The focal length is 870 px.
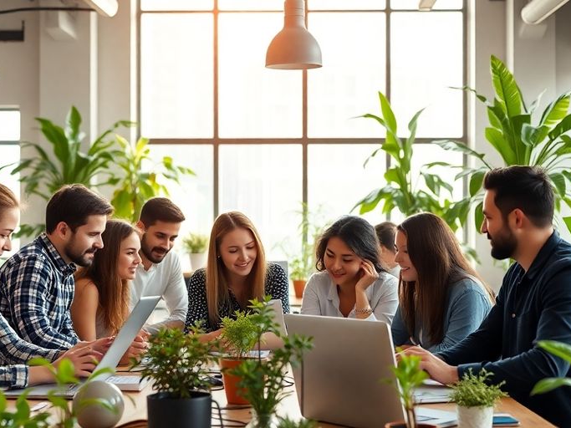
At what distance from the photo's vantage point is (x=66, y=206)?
316cm

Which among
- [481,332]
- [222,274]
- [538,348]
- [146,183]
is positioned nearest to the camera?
[538,348]

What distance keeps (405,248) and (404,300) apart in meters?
0.22

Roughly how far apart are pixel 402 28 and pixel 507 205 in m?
5.77

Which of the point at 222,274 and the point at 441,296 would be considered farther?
the point at 222,274

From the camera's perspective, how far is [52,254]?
310 cm

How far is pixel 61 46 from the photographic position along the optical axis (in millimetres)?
7694

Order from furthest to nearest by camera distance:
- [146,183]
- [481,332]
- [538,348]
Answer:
[146,183]
[481,332]
[538,348]

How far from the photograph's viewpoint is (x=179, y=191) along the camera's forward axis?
809 centimetres

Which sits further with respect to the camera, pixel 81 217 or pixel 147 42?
pixel 147 42

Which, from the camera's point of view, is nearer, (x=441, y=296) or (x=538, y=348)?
(x=538, y=348)

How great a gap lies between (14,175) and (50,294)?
219 inches

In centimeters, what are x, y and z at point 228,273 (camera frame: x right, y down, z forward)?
(-25, 27, 388)

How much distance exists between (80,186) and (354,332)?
5.47ft

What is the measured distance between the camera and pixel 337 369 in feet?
6.47

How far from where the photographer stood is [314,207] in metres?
8.10

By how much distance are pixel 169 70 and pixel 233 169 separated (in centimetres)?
110

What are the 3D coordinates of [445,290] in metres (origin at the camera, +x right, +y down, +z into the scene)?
(0.59, 0.28, 3.22)

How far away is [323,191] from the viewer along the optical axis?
8138 millimetres

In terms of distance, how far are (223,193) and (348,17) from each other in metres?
2.01

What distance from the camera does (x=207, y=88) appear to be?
8.15 metres

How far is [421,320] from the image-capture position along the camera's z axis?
10.8 ft

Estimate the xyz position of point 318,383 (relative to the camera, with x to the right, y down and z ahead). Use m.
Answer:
(0.08, 0.39, 2.02)
